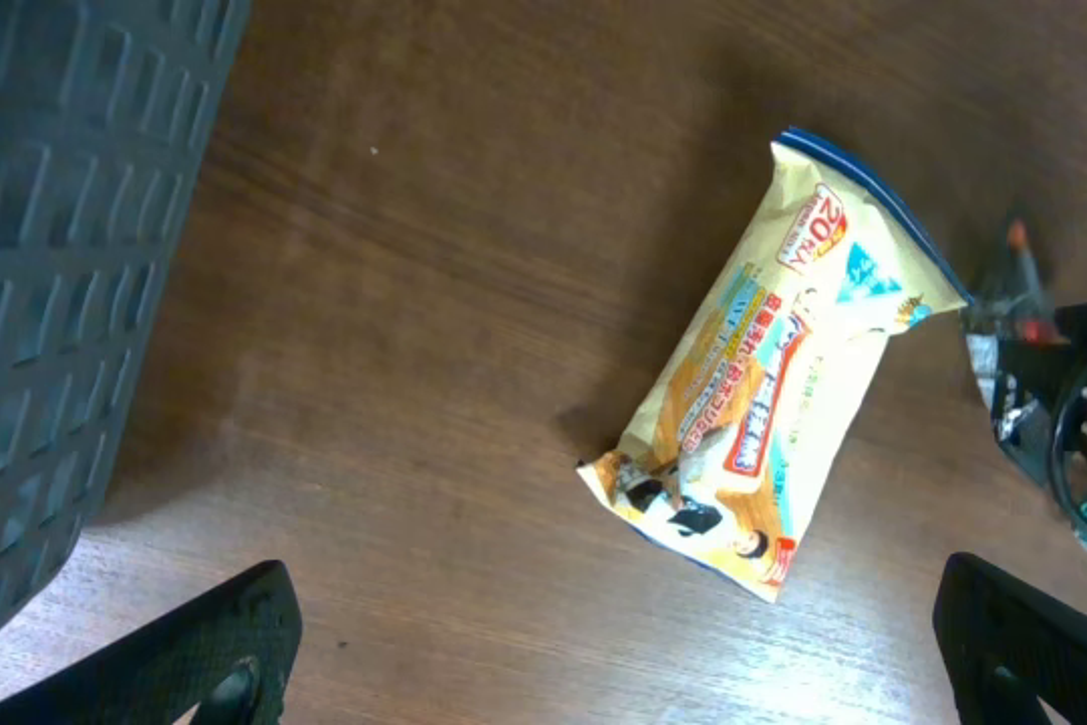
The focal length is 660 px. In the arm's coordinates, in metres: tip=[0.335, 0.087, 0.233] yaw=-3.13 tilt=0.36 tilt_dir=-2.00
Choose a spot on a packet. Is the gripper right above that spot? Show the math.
Packet: pixel (836, 274)
Going straight down, the gripper lands at: (546, 366)
Offset right in the picture ≈ 0.135 m
Offset up in the picture ≈ 0.047 m
Picture right, in the arm's axes = (cos(yaw), sin(yaw)) = (cos(-3.13), sin(-3.13)) = (-1.000, -0.012)
Picture up, in the arm's axes = (-sin(yaw), cos(yaw)) = (0.012, -1.000)
Move = offset right * picture right + offset up * picture up = 0.135 * (-1.000, -0.012) + 0.047 * (0.012, -1.000) = (-0.134, -0.049) m
New position = tip + move = (0.335, 0.087) + (-0.134, -0.049) = (0.201, 0.038) m
Length of the move = sqrt((-0.134)^2 + (-0.049)^2) = 0.143 m
Lined up (within 0.02 m)? 0.143 >= 0.02, so no
